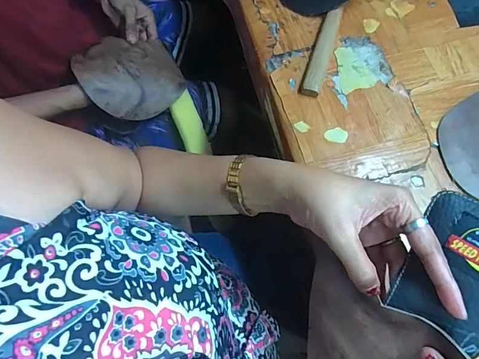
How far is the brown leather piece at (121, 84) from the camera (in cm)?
63.7
